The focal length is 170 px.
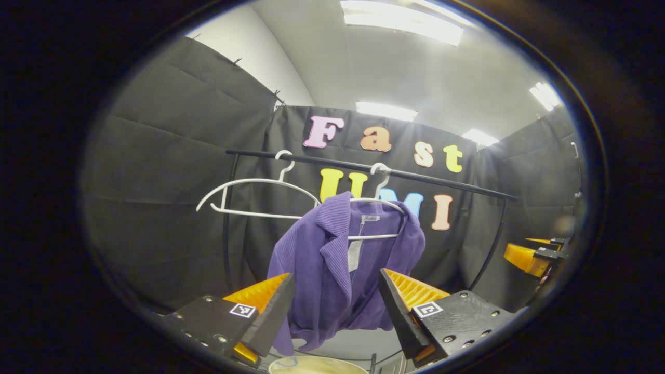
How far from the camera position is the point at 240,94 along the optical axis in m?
1.041

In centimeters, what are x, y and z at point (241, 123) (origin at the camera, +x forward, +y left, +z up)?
(113.0, 74.4, 60.9)

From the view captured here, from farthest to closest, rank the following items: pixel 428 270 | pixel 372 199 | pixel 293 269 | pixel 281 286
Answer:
pixel 428 270 > pixel 372 199 > pixel 293 269 > pixel 281 286

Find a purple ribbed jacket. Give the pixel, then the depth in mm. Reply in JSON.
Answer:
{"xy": [343, 270], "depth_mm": 267}

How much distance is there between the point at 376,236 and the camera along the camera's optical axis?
1.300 feet

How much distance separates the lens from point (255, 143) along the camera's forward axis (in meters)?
1.313

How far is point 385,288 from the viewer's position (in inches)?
4.49

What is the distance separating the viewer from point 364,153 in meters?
1.361

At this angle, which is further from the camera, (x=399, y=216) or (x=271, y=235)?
(x=271, y=235)

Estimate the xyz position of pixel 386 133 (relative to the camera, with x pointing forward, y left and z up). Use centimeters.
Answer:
(138.0, -49.7, 57.5)

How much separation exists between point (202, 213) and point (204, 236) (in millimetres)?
179

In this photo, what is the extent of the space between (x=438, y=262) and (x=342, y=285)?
100.9cm

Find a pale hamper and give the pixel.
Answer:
(316, 364)

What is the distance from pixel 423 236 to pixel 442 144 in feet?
3.393

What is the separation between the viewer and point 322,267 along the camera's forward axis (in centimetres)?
28.3

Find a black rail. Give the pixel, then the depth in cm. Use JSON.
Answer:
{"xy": [441, 182], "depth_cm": 38.5}

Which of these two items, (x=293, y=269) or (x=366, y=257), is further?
(x=366, y=257)

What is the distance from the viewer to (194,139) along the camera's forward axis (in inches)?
29.35

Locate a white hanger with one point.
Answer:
(377, 195)

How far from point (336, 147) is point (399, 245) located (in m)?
1.181

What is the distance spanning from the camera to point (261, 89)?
49.35 inches
